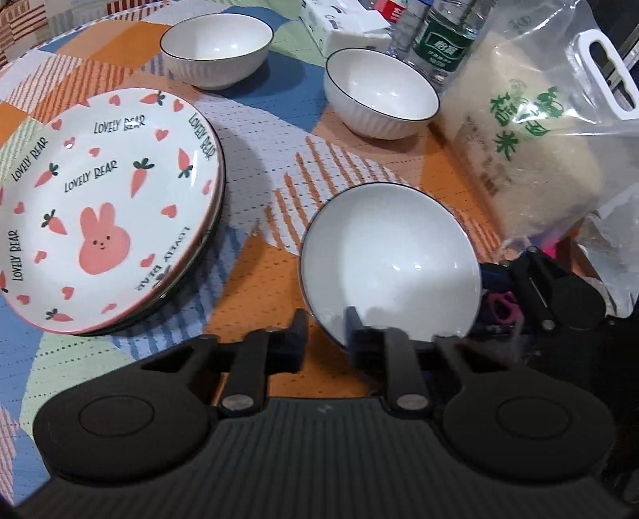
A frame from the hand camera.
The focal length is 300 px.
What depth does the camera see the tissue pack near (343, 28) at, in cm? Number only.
30.9
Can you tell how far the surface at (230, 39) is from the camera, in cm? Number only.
27.3
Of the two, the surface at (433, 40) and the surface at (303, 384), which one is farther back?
surface at (433, 40)
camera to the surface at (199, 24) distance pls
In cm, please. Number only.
25.1
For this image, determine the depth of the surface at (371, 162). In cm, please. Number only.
28.0
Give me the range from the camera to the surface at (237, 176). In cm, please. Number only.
24.2
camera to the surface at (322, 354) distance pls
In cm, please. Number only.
20.1
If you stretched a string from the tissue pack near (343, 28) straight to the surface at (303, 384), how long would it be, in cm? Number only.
39.7
